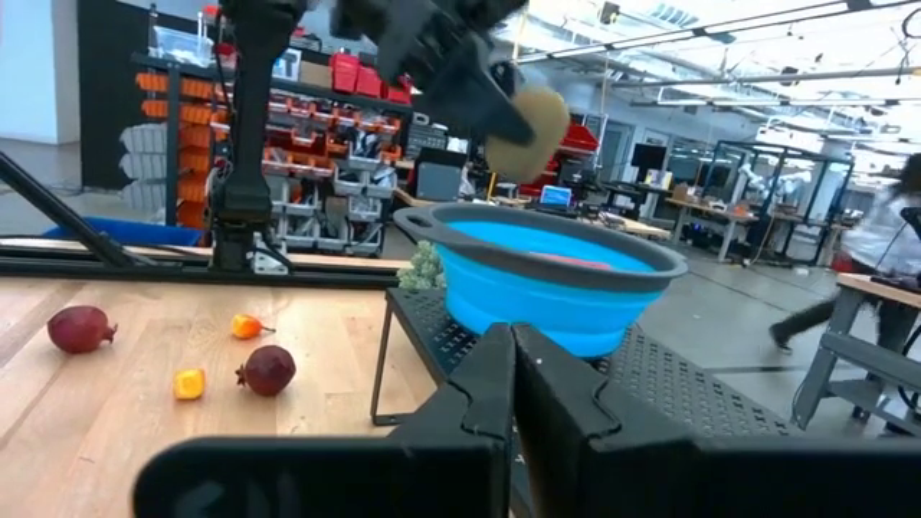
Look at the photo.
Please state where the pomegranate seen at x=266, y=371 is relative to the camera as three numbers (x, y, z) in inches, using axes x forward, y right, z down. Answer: (17.8, -7.5, 4.1)
